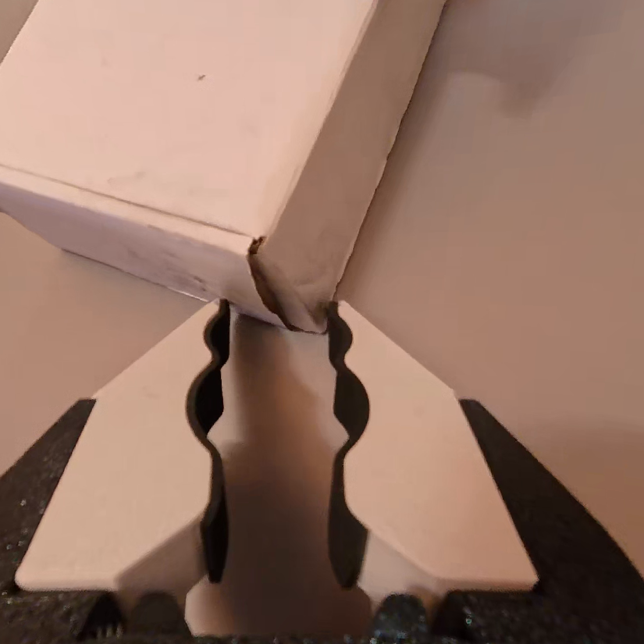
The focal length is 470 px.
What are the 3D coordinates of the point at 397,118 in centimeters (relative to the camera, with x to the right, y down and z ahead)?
(2.4, -6.8, 16.8)

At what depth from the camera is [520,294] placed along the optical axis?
0.496 feet

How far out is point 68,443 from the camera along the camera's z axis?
0.079 meters

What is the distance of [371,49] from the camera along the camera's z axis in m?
0.133

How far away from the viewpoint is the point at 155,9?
13.5cm

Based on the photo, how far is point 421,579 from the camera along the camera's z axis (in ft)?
0.207

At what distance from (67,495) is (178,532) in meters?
0.020

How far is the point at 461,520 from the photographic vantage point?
0.235 feet

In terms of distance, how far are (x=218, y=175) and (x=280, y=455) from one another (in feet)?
0.273

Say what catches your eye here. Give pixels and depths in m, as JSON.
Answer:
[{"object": "plain beige table", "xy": [630, 221], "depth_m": 0.154}]

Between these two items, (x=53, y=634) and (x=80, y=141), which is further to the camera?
(x=80, y=141)

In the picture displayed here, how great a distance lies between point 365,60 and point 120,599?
0.134 metres

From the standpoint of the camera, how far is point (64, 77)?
0.432 feet

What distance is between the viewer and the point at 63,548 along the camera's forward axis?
62 mm

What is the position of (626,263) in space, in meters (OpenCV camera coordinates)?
(0.089, -0.017, 0.150)

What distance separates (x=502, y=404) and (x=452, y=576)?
0.085m
